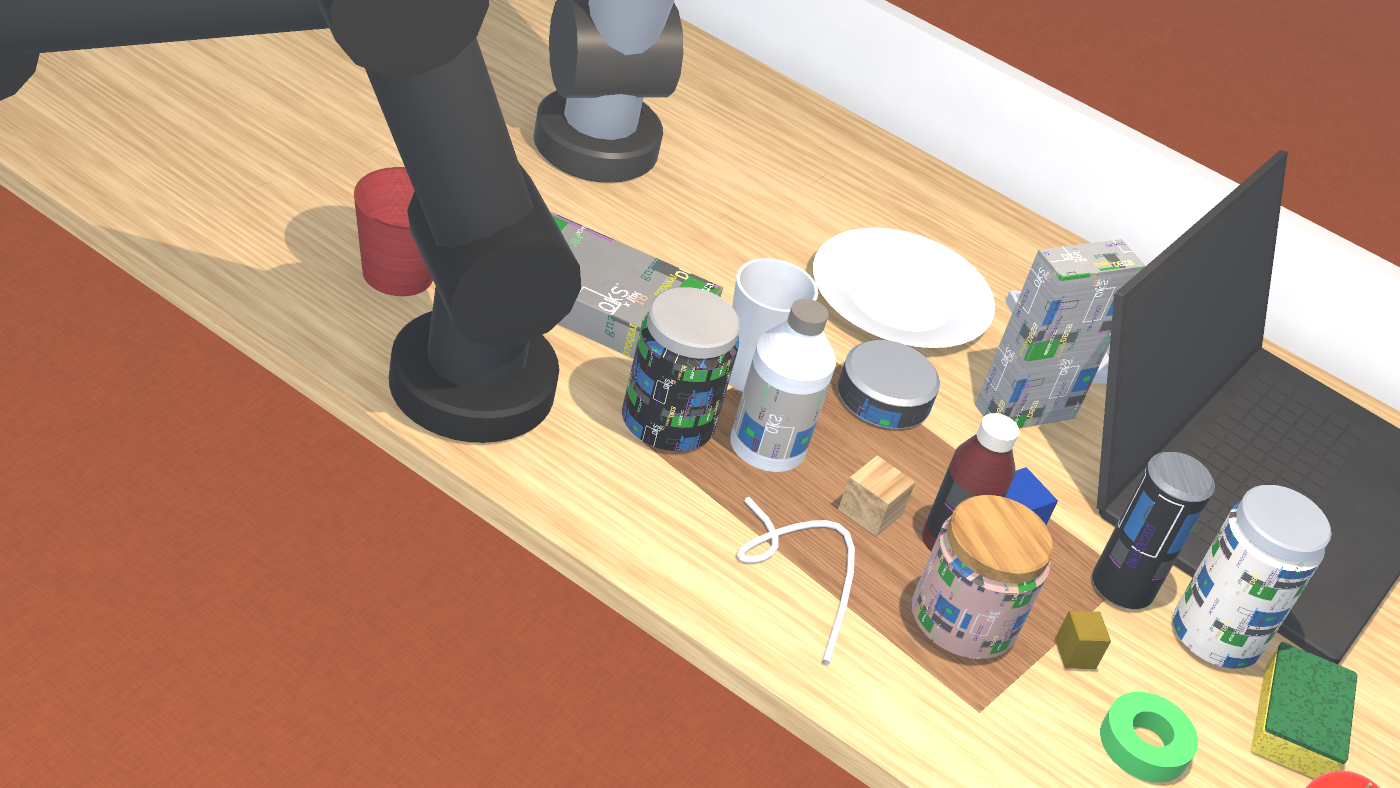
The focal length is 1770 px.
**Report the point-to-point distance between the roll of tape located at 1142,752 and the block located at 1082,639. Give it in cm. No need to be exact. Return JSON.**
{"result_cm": 10}

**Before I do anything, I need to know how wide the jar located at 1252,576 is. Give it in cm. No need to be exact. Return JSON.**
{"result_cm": 7}

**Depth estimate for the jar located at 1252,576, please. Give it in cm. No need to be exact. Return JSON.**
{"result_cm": 133}

